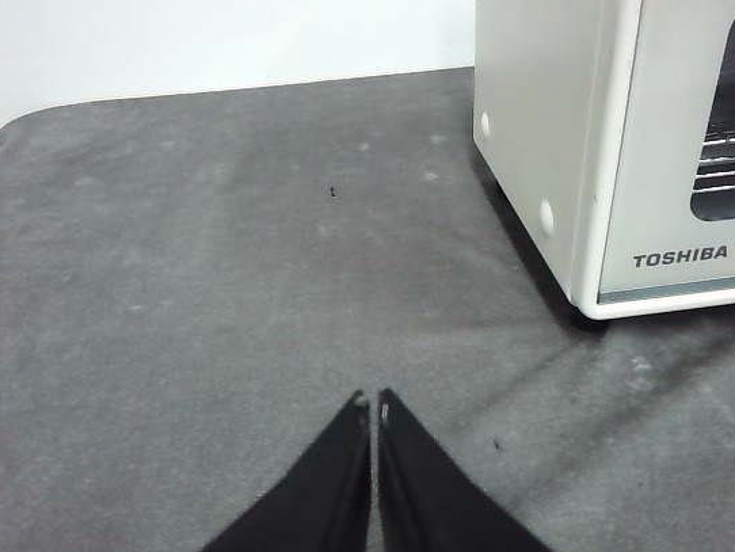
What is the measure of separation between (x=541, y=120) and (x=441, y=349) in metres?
0.120

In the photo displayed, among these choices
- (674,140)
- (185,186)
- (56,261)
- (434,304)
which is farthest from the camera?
(185,186)

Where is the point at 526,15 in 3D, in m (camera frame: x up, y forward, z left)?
(0.124, 0.291, -0.076)

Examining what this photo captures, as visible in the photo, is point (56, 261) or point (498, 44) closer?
point (498, 44)

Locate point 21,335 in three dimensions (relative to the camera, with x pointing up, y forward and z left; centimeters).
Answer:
(-3.3, 34.2, 18.9)

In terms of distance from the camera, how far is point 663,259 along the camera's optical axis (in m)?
0.263

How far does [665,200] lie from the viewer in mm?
245

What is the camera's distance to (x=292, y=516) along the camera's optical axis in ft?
0.252

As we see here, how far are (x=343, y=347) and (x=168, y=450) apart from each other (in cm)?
9.4

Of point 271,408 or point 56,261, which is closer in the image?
point 271,408

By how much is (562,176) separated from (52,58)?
1.922 feet

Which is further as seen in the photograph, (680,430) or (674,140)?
(680,430)

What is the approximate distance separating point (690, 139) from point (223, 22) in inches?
20.95

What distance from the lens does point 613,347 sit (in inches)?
11.63

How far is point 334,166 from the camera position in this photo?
1.623ft

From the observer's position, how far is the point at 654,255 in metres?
0.261

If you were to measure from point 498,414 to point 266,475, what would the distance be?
3.97 inches

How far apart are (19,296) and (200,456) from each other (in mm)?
188

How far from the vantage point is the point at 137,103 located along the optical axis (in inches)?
26.31

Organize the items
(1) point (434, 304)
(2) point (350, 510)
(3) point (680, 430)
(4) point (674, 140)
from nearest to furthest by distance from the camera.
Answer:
(2) point (350, 510), (4) point (674, 140), (3) point (680, 430), (1) point (434, 304)

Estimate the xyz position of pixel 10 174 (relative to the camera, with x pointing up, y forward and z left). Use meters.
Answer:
(0.087, 0.532, 0.306)

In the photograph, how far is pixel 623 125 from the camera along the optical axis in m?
0.223

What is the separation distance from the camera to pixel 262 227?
1.381ft
